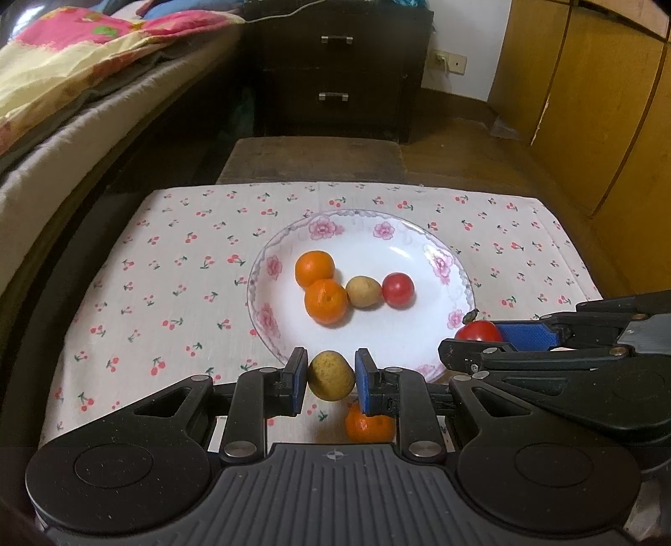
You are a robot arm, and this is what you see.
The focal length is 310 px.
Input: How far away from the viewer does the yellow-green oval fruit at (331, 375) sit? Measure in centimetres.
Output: 14.4 centimetres
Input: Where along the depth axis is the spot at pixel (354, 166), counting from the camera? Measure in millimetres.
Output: 438 millimetres
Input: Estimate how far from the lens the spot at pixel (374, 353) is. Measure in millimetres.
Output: 242 millimetres
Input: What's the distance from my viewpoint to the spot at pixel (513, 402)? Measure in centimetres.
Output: 7.4 centimetres
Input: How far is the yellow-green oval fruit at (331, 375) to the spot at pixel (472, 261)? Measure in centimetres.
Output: 23.9 centimetres
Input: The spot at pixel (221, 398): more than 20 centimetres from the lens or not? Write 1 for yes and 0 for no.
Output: 0
